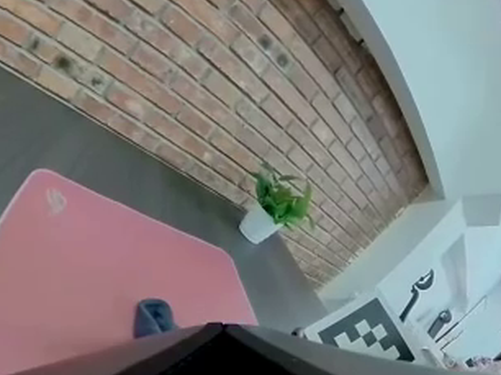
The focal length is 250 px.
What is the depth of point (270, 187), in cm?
66.2
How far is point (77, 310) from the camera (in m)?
0.218
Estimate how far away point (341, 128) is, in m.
0.796
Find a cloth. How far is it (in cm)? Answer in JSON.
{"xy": [153, 316], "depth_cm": 25.0}
